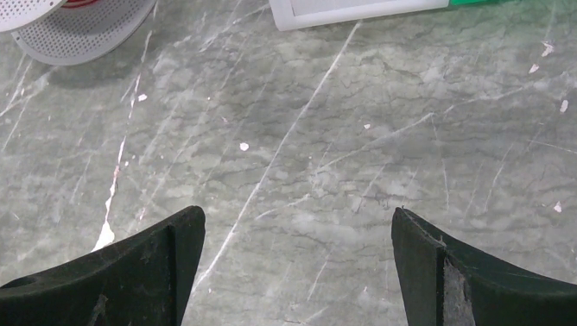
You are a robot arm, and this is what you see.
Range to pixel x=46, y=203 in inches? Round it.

14

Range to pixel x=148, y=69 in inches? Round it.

14

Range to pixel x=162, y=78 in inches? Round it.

13

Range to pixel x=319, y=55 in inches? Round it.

12

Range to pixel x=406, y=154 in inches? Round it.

10

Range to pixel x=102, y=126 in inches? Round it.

14

